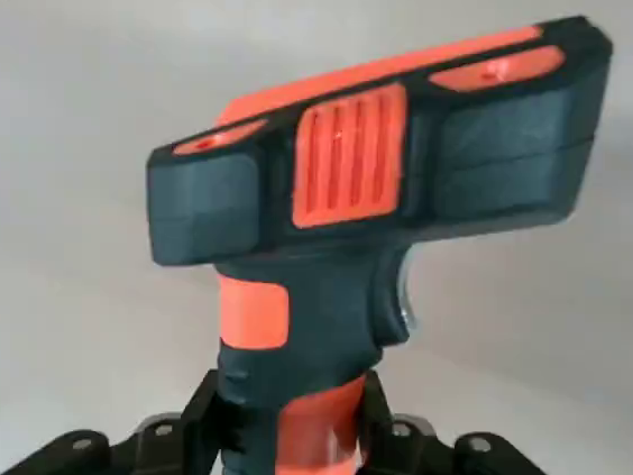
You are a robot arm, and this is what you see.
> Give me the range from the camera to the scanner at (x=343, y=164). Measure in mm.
84mm.
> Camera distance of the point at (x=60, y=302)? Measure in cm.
47.6cm.
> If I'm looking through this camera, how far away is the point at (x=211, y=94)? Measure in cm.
35.3cm.
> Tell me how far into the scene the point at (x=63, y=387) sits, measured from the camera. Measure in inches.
20.6in.
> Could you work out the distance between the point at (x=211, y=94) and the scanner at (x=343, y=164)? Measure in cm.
30.1cm.
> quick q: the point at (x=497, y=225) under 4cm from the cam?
No.
